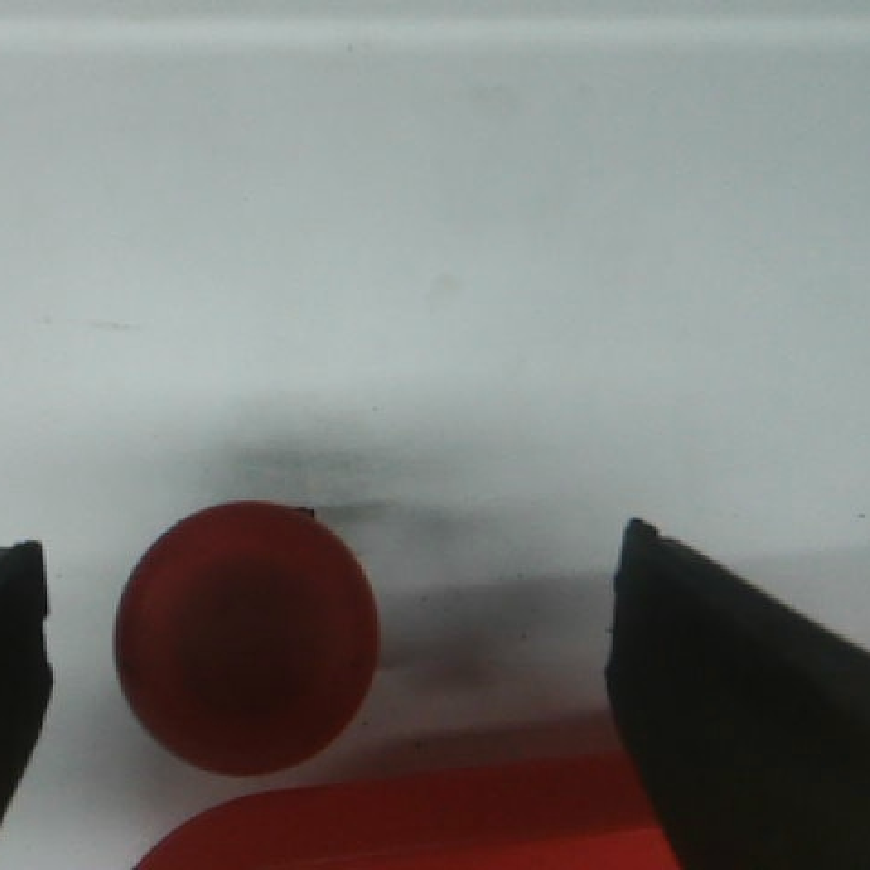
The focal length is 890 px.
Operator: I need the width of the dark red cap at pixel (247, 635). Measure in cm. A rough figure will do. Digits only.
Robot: 4
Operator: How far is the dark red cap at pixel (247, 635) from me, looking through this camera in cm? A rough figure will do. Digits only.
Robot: 13
